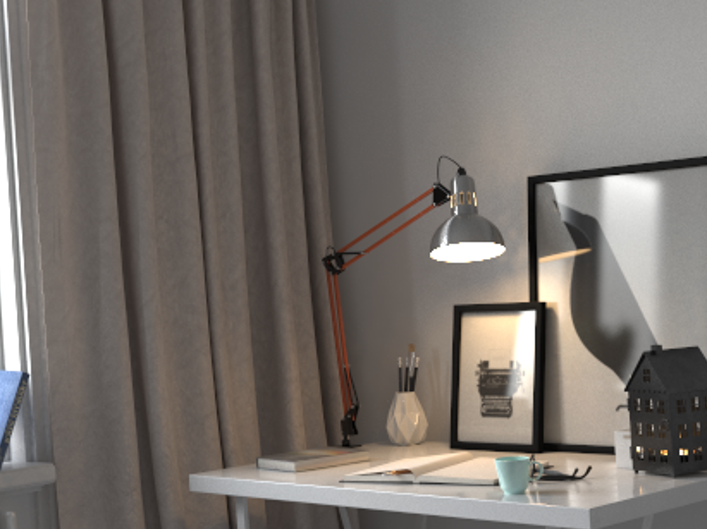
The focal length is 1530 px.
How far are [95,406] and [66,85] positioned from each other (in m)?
0.72

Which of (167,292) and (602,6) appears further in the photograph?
(167,292)

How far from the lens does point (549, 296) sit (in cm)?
339

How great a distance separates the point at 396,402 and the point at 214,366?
45cm

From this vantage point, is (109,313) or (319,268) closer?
(109,313)

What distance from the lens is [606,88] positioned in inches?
131

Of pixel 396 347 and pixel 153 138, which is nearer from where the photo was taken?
pixel 153 138

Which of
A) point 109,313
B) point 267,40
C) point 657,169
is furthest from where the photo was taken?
point 267,40

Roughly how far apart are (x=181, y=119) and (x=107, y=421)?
0.73m

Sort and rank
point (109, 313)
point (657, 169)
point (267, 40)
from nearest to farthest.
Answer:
1. point (657, 169)
2. point (109, 313)
3. point (267, 40)

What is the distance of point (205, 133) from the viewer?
3624 mm

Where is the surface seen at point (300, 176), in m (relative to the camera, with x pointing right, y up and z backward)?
(-0.13, 0.22, -3.83)

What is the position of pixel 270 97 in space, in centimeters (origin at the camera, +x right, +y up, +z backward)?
(-20, 41, -374)

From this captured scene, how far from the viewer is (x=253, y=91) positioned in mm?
3794

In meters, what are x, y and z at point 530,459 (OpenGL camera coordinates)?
(0.34, -0.38, -2.96)

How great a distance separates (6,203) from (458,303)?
1.09 metres

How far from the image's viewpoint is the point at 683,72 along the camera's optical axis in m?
3.19

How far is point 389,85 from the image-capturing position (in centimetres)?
380

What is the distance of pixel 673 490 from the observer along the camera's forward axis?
108 inches

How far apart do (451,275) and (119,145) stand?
2.79ft

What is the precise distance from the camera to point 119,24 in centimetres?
346

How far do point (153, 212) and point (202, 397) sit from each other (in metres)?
0.45

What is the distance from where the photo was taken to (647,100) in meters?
3.26
